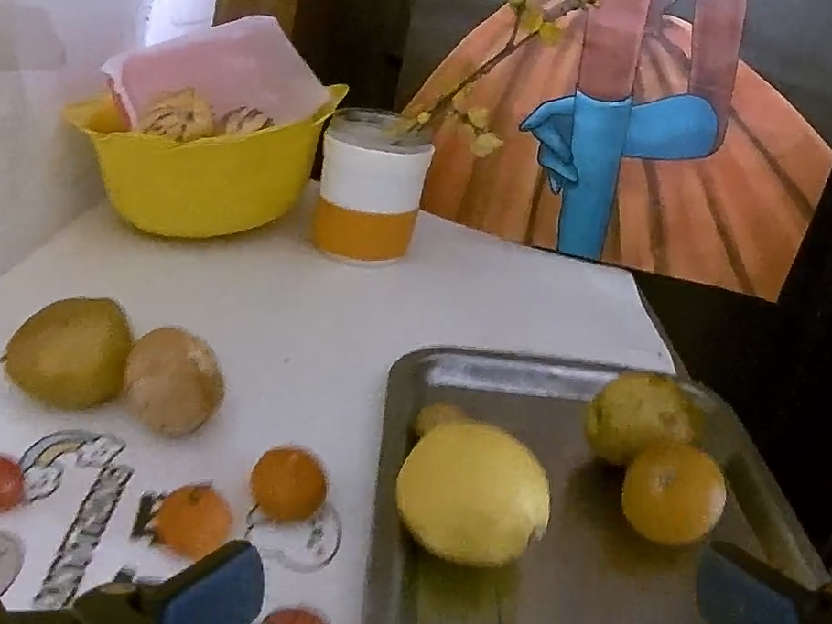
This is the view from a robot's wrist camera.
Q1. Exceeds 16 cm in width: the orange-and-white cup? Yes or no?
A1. no

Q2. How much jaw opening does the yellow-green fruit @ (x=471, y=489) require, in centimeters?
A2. around 6.0 cm

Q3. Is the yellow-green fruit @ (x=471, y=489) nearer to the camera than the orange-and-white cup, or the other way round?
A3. the yellow-green fruit

